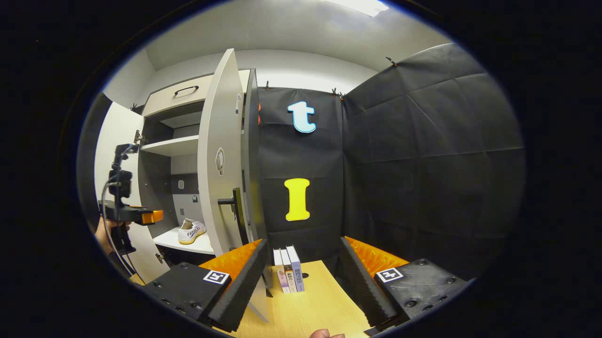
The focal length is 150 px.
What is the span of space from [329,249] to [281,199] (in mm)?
658

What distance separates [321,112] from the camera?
110.4 centimetres

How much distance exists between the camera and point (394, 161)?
0.67m

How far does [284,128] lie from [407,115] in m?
0.79

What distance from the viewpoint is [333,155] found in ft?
3.65

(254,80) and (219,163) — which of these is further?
(254,80)

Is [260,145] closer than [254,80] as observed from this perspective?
No

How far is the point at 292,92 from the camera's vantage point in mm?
1046

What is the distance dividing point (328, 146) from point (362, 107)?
1.373 ft

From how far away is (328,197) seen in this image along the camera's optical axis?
43.31 inches

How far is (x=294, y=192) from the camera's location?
1035 millimetres

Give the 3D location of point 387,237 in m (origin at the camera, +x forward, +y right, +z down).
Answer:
(0.684, 0.481, 0.419)

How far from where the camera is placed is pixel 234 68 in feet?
0.84

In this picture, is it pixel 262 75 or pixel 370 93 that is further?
pixel 262 75

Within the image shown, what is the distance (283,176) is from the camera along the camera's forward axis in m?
1.01

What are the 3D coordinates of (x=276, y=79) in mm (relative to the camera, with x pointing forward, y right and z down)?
(1040, -221, -902)

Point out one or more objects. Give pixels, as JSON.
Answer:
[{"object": "wooden table", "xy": [320, 310]}]

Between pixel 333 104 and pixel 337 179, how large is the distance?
2.305 feet
